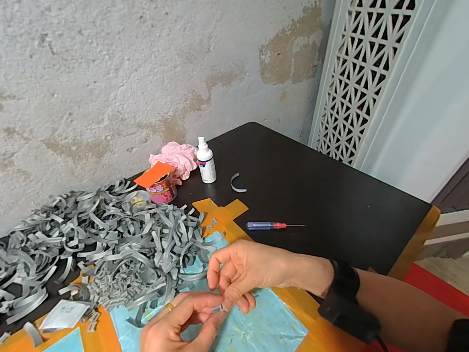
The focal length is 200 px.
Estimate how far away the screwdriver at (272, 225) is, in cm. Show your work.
Opposite edges: (246, 226), (306, 226)
Actual span across the line of sight ≈ 12.6 cm
Span in pixels = 306 - 246 = 60 px
Depth = focal length × actual span / span in pixels = 200 × 12.6 / 60 = 42.0 cm
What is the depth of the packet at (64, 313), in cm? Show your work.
Opposite edges: (38, 328), (89, 303)
Actual span across the line of sight ≈ 8.7 cm
Span in pixels = √((89 - 38)² + (328 - 303)²) = 57 px
Depth = focal length × actual span / span in pixels = 200 × 8.7 / 57 = 30.5 cm
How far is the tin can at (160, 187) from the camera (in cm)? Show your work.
Opposite edges: (150, 199), (175, 184)
Actual span across the line of sight ≈ 6.9 cm
Span in pixels = √((175 - 150)² + (199 - 184)²) = 29 px
Depth = focal length × actual span / span in pixels = 200 × 6.9 / 29 = 47.6 cm
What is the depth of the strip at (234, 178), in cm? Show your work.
Opposite edges: (235, 173), (244, 192)
Actual span across the line of sight ≈ 5.6 cm
Span in pixels = √((244 - 235)² + (192 - 173)²) = 21 px
Depth = focal length × actual span / span in pixels = 200 × 5.6 / 21 = 53.3 cm
